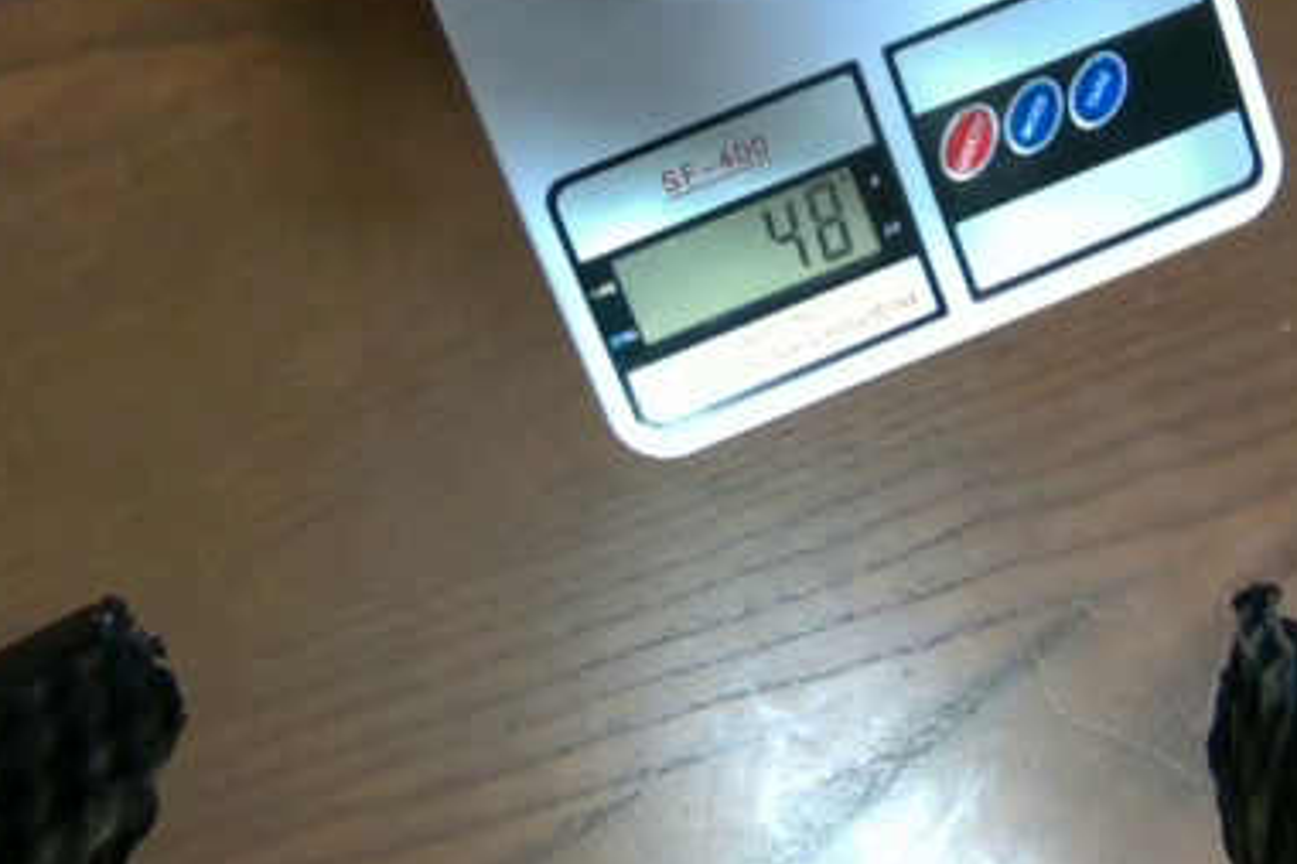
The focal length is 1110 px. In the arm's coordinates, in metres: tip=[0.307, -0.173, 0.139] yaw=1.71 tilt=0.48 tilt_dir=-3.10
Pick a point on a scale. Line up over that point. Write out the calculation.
Scale: at (861, 70)
Where the gripper would land: (657, 463)
Error right in the picture ≈ 0.039 m
Error up in the picture ≈ 0.082 m
Picture right, in the arm's axes = (cos(yaw), sin(yaw)) = (cos(1.71), sin(1.71)) = (-0.139, 0.990)
Picture up, in the arm's axes = (-sin(yaw), cos(yaw)) = (-0.990, -0.139)
Move = error right · picture right + error up · picture up = 0.039 · (-0.139, 0.990) + 0.082 · (-0.990, -0.139) = (-0.087, 0.027) m
Goal = tip + move = (0.307, -0.173) + (-0.087, 0.027) = (0.220, -0.146) m
Distance to move = √((-0.087)² + 0.027²) = 0.091 m
Lined up to begin with (within 0.02 m)? 0.091 ≥ 0.02, so no
